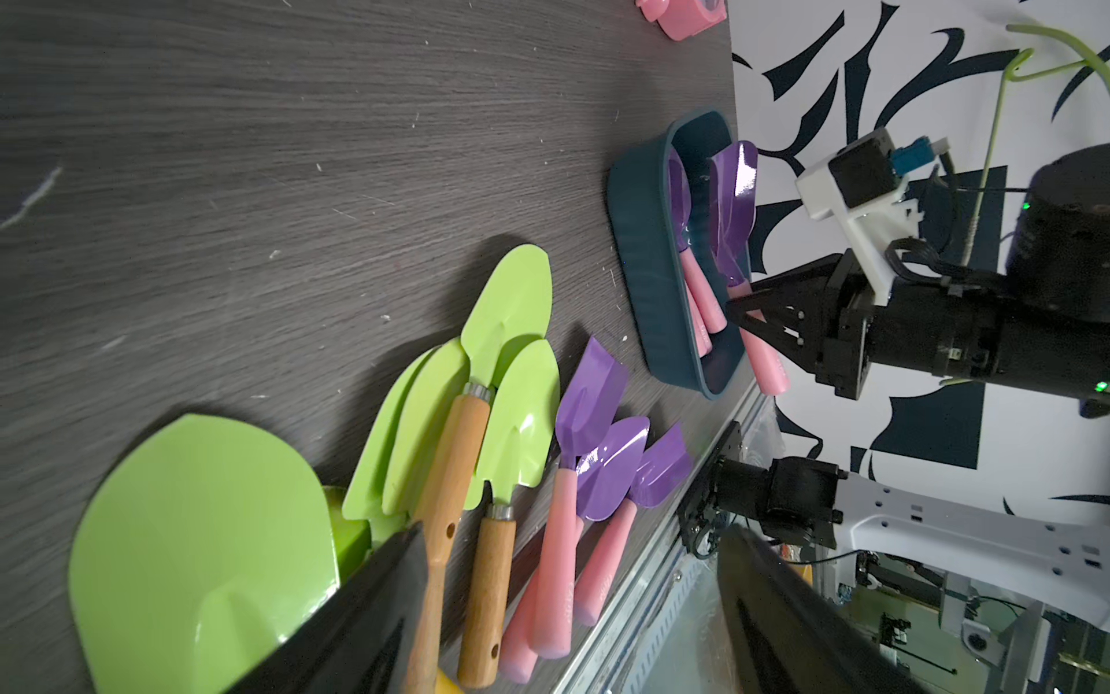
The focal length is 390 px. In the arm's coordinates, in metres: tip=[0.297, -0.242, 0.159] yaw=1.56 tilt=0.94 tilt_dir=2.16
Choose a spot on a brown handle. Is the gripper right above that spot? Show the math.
Brown handle: at (480, 654)
Going straight down, the gripper lands at: (362, 454)
Gap right in the image: about 0.055 m
Gap up in the image: about -0.111 m
Image right, in the arm's axes = (cos(yaw), sin(yaw)) = (cos(1.56), sin(1.56)) = (0.011, 1.000)
Image up, in the arm's axes = (-sin(yaw), cos(yaw)) = (-1.000, 0.011)
Move = gap right * image right + gap up * image up = 0.055 * (0.011, 1.000) + (-0.111) * (-1.000, 0.011) = (0.112, 0.054) m
Target = tip + move = (0.297, -0.242) + (0.112, 0.054) = (0.409, -0.188) m
Distance to move = sqrt(0.112^2 + 0.054^2) = 0.124 m
Lined up (within 0.02 m)? 0.124 >= 0.02, so no
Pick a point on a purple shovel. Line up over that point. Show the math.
Purple shovel: at (665, 468)
Going straight down, the gripper lands at: (362, 454)
Gap right in the image: about 0.303 m
Gap up in the image: about -0.082 m
Image right, in the arm's axes = (cos(yaw), sin(yaw)) = (cos(1.56), sin(1.56)) = (0.011, 1.000)
Image up, in the arm's axes = (-sin(yaw), cos(yaw)) = (-1.000, 0.011)
Move = gap right * image right + gap up * image up = 0.303 * (0.011, 1.000) + (-0.082) * (-1.000, 0.011) = (0.085, 0.302) m
Target = tip + move = (0.297, -0.242) + (0.085, 0.302) = (0.382, 0.060) m
Distance to move = sqrt(0.085^2 + 0.302^2) = 0.314 m
Lined up already (within 0.02 m)? 0.314 >= 0.02, so no
